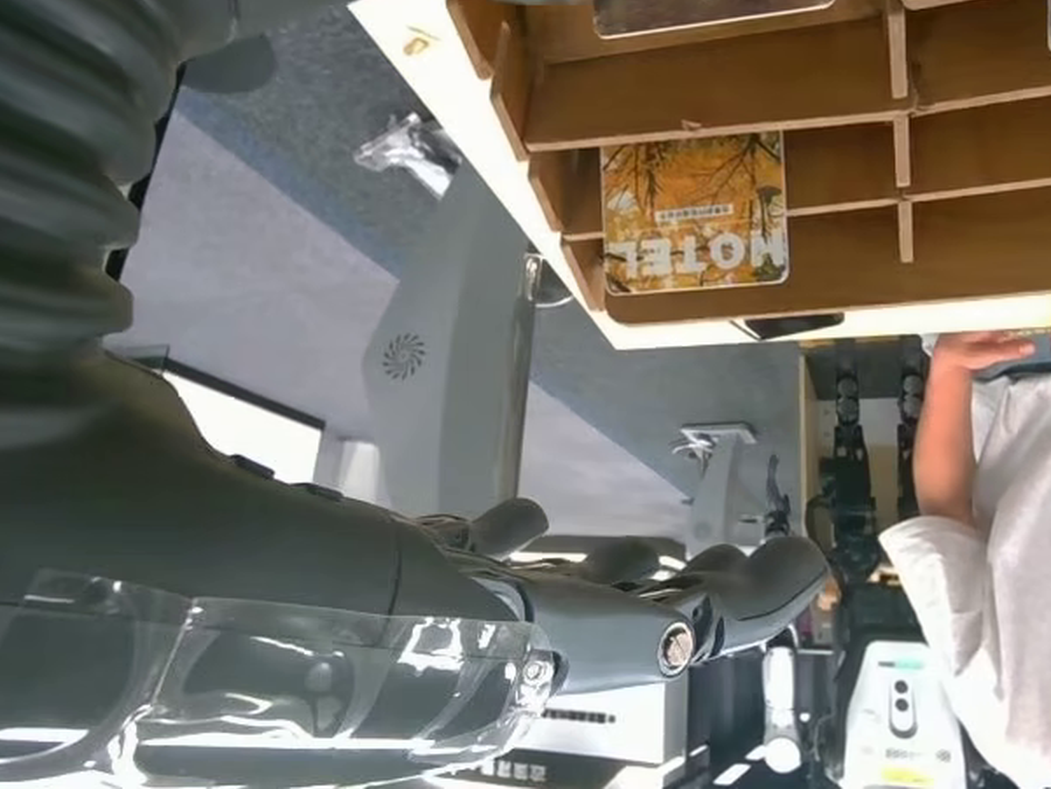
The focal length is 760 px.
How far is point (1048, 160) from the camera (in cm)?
19.8
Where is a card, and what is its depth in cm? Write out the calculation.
Pixel: (693, 193)
Endpoints: (603, 220), (786, 207)
Span in pixels = √((786 − 603)² + (220 − 207)²) = 183 px
Real span ≈ 5.4 cm
Depth = focal length × real span ÷ span in pixels = 760 × 5.4 ÷ 183 = 22.4 cm
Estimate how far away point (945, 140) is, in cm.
20.7
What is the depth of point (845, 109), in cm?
19.3
